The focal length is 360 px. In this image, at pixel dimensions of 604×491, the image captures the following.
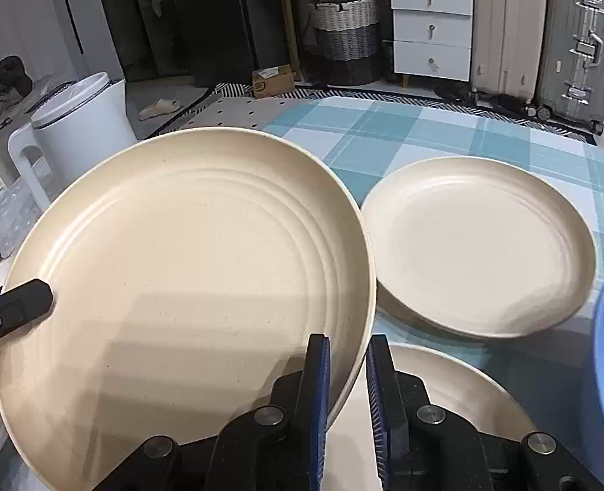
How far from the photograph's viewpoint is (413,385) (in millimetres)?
84

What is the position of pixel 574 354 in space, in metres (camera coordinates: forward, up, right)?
(0.207, -0.083, 0.204)

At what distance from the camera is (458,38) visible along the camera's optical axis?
4.507 feet

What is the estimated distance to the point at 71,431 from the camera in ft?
0.43

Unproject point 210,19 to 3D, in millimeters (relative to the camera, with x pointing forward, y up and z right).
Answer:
(1856, 1372, -600)

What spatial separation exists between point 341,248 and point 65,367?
0.525ft

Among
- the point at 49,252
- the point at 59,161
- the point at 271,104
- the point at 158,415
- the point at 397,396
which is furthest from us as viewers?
the point at 271,104

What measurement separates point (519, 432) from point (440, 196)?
240 mm

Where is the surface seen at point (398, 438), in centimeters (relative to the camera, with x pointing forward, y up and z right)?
(6.6, -4.1, 1.9)

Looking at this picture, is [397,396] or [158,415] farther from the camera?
[158,415]

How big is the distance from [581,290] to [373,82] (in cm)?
186.4

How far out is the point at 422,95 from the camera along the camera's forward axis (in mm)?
1670

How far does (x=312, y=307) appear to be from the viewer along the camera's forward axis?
0.523 ft

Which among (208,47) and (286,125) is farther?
(208,47)

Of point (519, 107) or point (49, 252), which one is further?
point (519, 107)

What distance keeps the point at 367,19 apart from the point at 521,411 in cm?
192.1

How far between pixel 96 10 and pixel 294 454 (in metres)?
3.46

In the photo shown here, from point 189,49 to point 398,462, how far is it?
2.58 meters

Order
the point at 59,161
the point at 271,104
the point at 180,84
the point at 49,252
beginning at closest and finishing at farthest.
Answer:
1. the point at 49,252
2. the point at 59,161
3. the point at 271,104
4. the point at 180,84

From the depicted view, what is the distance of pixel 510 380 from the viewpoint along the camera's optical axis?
0.688ft

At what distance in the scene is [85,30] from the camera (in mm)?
2401

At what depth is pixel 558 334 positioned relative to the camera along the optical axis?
22.1 centimetres

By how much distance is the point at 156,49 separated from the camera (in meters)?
2.34
